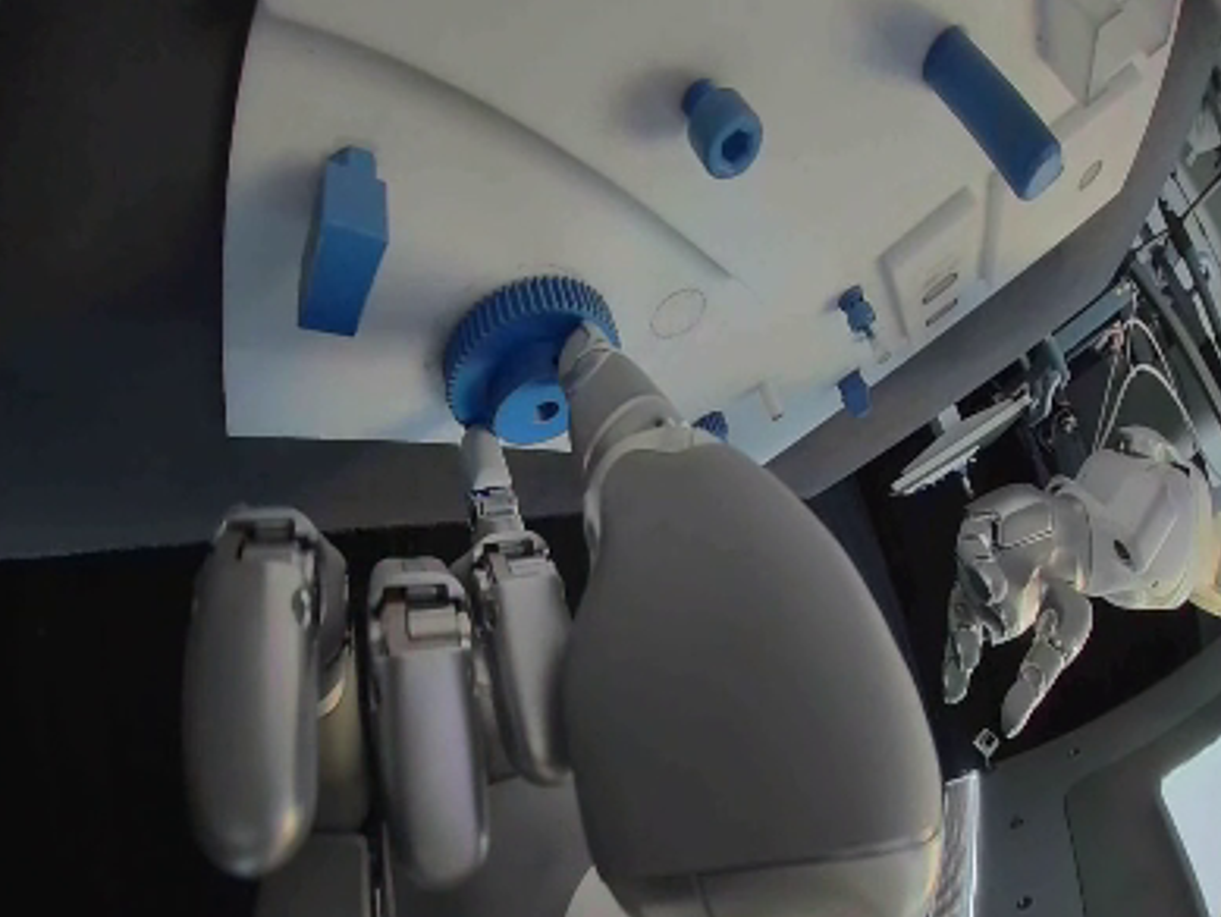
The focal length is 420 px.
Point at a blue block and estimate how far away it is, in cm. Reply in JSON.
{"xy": [349, 233], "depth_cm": 5.6}
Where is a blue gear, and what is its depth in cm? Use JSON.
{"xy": [500, 353], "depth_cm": 12.3}
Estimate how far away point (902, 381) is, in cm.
32.4
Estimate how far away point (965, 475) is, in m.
1.720
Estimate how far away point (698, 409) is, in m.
0.228
